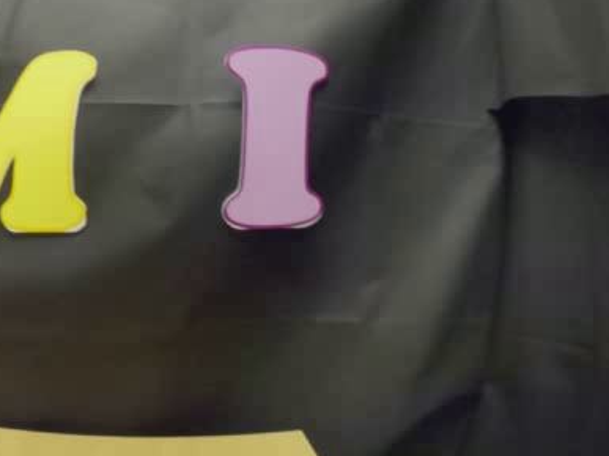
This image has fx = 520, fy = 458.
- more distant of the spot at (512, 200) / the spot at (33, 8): The spot at (512, 200)
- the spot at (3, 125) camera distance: 0.706 meters
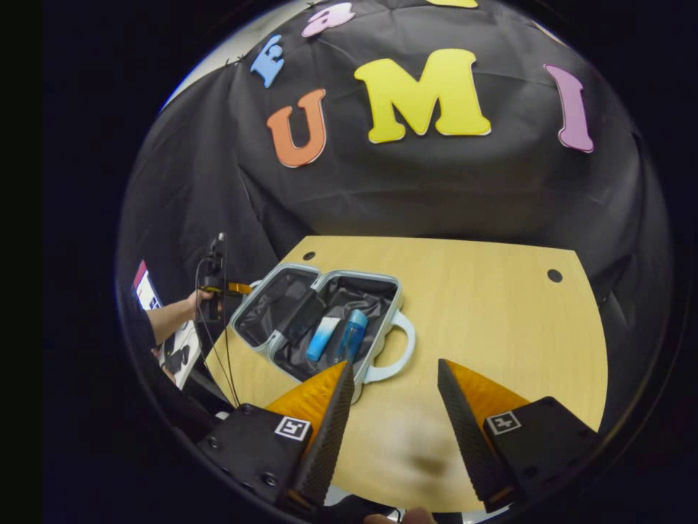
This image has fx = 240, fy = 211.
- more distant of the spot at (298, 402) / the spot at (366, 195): The spot at (366, 195)
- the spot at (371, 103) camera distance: 0.573 meters
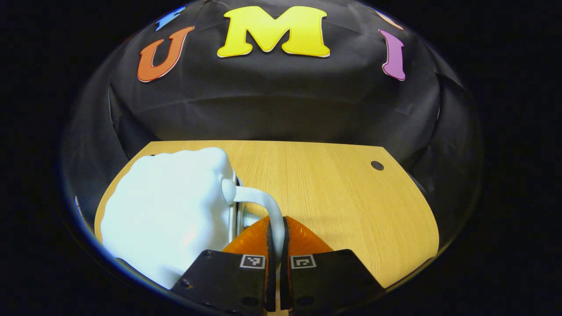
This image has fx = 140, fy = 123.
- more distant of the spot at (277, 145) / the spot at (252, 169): The spot at (277, 145)
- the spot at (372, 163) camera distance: 0.404 meters
